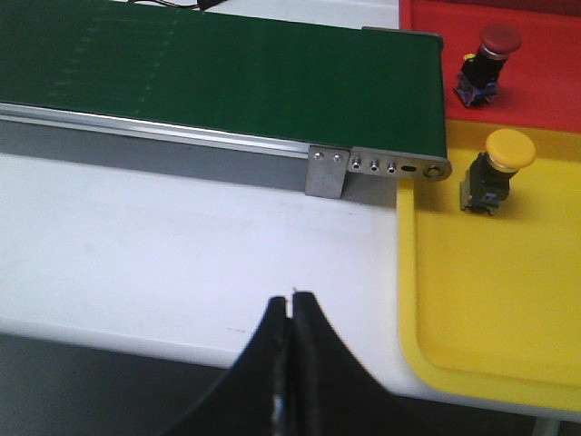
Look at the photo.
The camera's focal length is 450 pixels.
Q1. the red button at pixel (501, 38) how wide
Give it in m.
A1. Looks like 0.037 m.

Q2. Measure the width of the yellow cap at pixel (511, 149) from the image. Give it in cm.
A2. Somewhere near 3.7 cm.

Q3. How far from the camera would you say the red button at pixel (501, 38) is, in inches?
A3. I'd say 16.4 in.

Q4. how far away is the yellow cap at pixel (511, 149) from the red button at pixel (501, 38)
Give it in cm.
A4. Just about 13.5 cm.

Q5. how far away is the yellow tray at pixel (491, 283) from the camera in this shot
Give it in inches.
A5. 14.4 in.

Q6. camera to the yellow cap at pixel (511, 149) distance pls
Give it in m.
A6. Close to 0.346 m.

